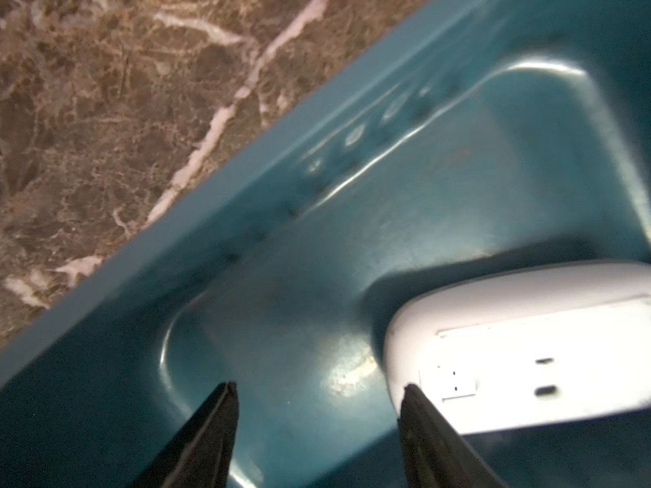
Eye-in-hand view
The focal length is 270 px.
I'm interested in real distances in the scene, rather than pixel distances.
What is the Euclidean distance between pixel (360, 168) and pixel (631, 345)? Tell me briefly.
Roughly 0.116 m.
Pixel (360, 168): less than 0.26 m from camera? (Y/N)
Y.
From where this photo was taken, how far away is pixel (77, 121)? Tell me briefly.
Looks like 0.105 m.
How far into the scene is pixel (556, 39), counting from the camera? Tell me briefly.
Roughly 0.100 m from the viewpoint.
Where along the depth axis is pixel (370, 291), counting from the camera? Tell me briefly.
Depth: 0.119 m.
